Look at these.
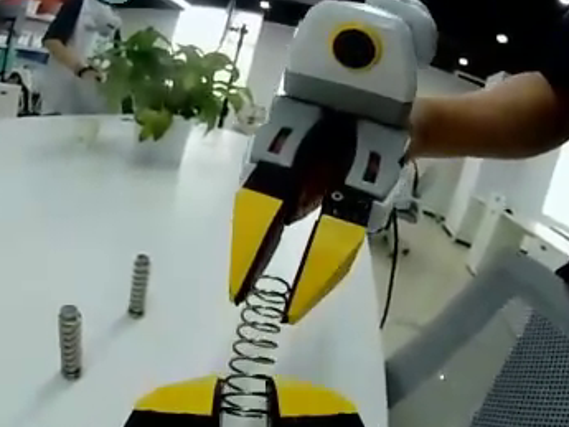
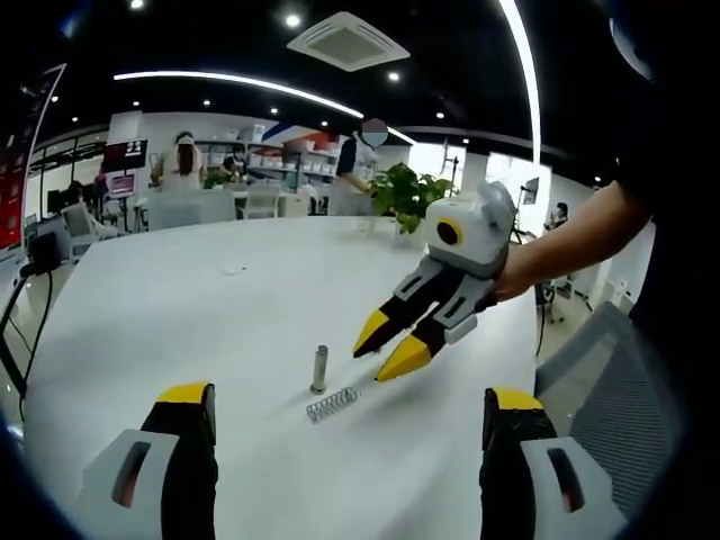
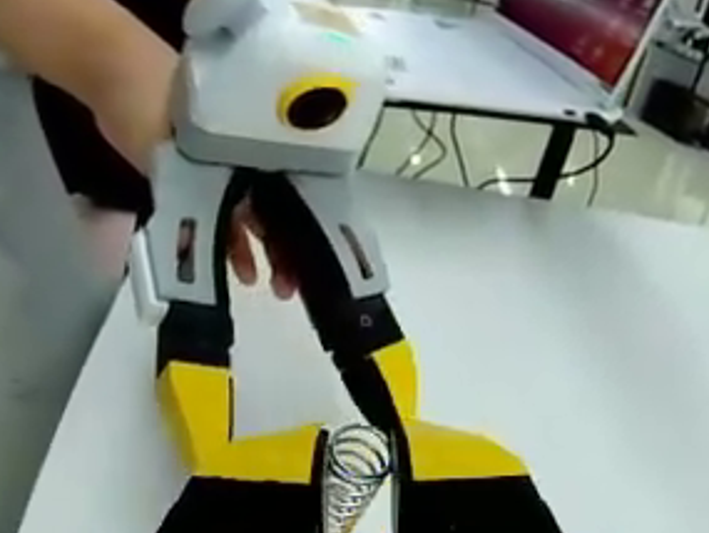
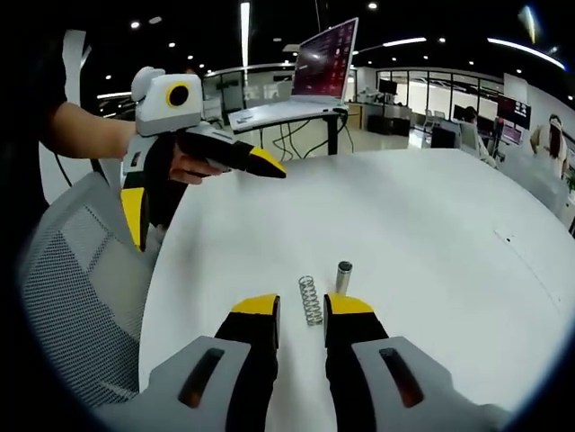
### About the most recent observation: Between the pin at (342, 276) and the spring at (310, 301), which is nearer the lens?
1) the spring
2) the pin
2

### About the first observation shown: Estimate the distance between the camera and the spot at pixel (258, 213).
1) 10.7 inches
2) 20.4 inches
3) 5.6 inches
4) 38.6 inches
3

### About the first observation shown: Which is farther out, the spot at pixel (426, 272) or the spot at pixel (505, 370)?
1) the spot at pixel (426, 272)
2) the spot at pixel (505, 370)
1

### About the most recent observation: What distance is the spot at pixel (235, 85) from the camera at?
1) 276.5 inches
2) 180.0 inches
2

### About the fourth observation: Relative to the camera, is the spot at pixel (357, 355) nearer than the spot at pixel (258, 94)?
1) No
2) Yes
2

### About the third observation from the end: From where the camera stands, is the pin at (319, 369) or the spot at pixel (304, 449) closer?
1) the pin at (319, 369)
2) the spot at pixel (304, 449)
2

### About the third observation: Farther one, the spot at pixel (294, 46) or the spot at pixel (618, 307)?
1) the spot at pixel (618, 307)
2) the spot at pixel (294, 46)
1

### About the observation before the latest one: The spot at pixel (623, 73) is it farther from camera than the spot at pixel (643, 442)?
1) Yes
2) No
1

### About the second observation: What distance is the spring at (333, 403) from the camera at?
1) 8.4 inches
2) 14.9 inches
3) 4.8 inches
1

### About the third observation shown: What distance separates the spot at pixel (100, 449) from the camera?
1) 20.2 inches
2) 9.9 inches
2

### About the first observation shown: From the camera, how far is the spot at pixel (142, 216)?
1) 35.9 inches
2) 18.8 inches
2

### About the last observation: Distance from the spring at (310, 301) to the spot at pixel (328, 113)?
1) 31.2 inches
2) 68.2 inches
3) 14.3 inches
3

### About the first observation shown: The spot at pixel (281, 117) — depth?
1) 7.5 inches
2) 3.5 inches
1

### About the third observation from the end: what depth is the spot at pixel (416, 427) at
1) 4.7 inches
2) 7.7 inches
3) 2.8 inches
2

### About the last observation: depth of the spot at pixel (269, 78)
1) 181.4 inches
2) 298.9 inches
1

